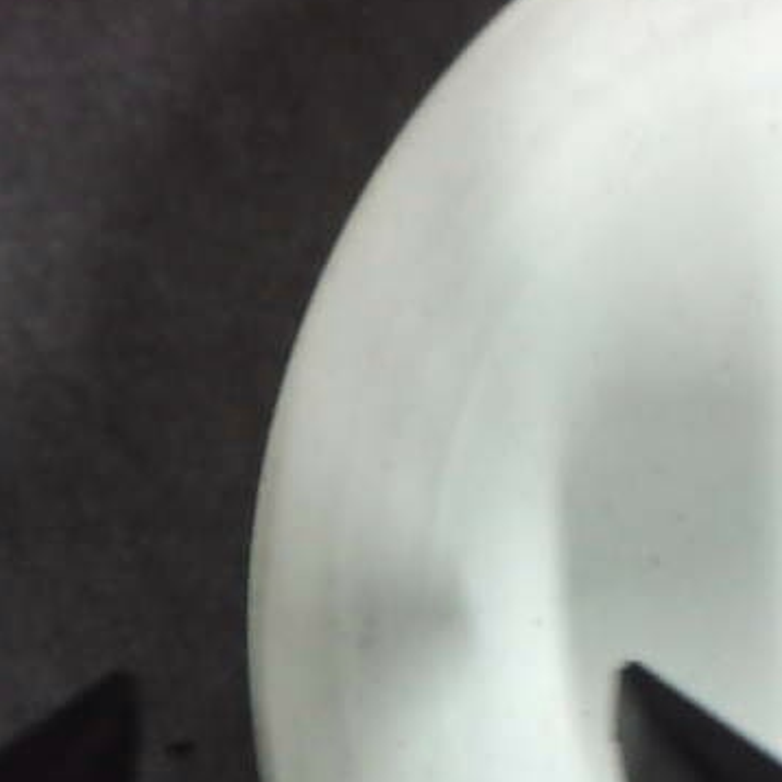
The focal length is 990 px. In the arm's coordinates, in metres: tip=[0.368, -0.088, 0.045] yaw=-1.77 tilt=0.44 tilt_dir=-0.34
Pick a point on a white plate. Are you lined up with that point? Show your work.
White plate: pixel (756, 370)
Where the gripper would land: (383, 687)
Error right in the image ≈ 0.056 m
Error up in the image ≈ 0.044 m
Image right, in the arm's axes = (cos(yaw), sin(yaw)) = (cos(-1.77), sin(-1.77)) = (-0.198, -0.980)
Image up, in the arm's axes = (-sin(yaw), cos(yaw)) = (0.980, -0.198)
Move = error right · image right + error up · image up = 0.056 · (-0.198, -0.980) + 0.044 · (0.980, -0.198) = (0.032, -0.064) m
New position = tip + move = (0.368, -0.088) + (0.032, -0.064) = (0.400, -0.152) m
Length of the move = √(0.032² + (-0.064)²) = 0.072 m
Lined up (within 0.02 m)? 0.072 ≥ 0.02, so no
